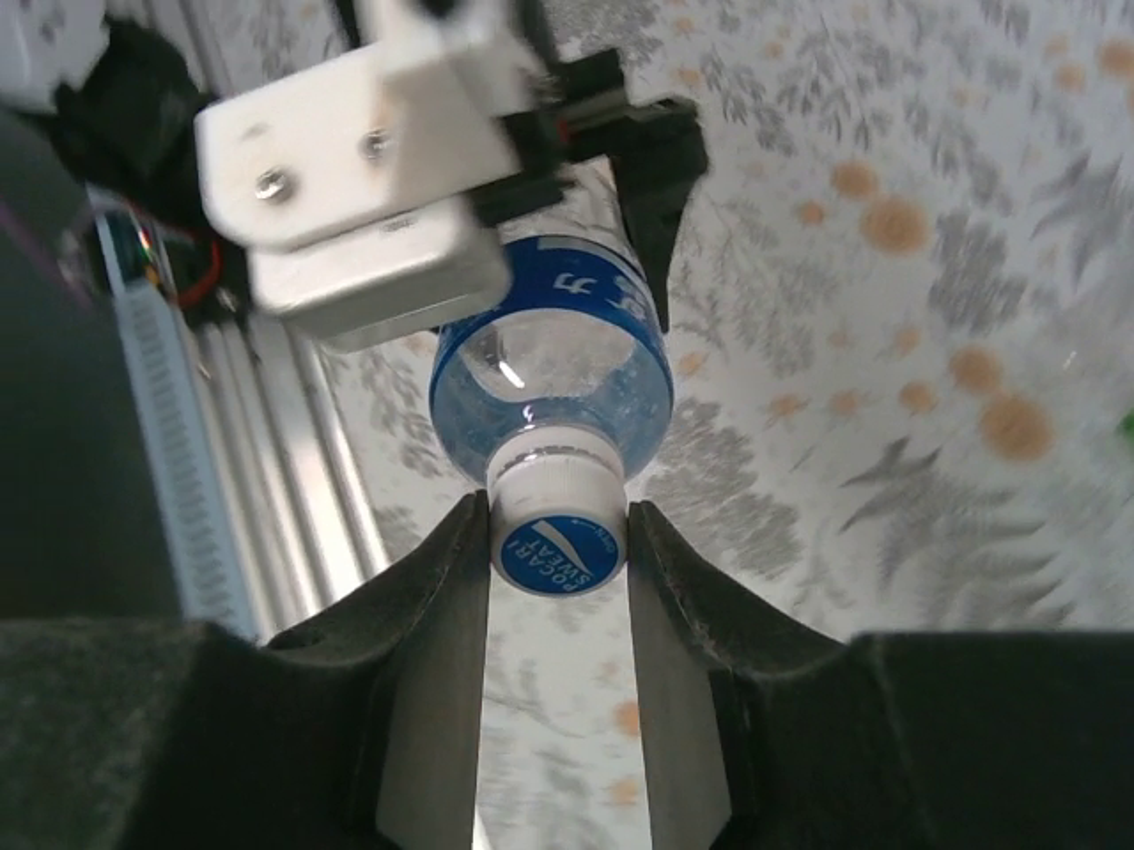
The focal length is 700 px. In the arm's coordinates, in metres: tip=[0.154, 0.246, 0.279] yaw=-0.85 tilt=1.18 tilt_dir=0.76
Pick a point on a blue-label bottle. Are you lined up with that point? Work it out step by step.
Blue-label bottle: at (557, 379)
Going straight down, the gripper lands at: (611, 595)
Gap right in the image ≈ -0.003 m
Gap up in the image ≈ 0.035 m
Image right, in the arm's axes = (cos(yaw), sin(yaw)) = (cos(-0.85), sin(-0.85)) = (0.660, -0.751)
Image up, in the arm's axes = (-sin(yaw), cos(yaw)) = (0.751, 0.660)
Move = gap right × image right + gap up × image up = -0.003 × (0.660, -0.751) + 0.035 × (0.751, 0.660) = (0.024, 0.025) m
New position = tip + move = (0.154, 0.246) + (0.024, 0.025) = (0.178, 0.271) m
Length of the move = √(0.024² + 0.025²) = 0.035 m
Lined up (within 0.02 m)? 0.035 ≥ 0.02, so no
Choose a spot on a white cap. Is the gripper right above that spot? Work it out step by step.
White cap: at (557, 553)
Going straight down, the gripper lands at: (611, 595)
Gap right in the image ≈ 0.000 m
Gap up in the image ≈ -0.009 m, ignoring height (the point only appears above the landing spot because of the viewpoint)
Image right, in the arm's axes = (cos(yaw), sin(yaw)) = (cos(-0.85), sin(-0.85)) = (0.660, -0.751)
Image up, in the arm's axes = (-sin(yaw), cos(yaw)) = (0.751, 0.660)
Move = gap right × image right + gap up × image up = 0.000 × (0.660, -0.751) + (-0.009) × (0.751, 0.660) = (-0.007, -0.006) m
New position = tip + move = (0.154, 0.246) + (-0.007, -0.006) = (0.147, 0.240) m
Length of the move = √((-0.007)² + (-0.006)²) = 0.009 m
Lined up (within 0.02 m)? 0.009 < 0.02, so yes
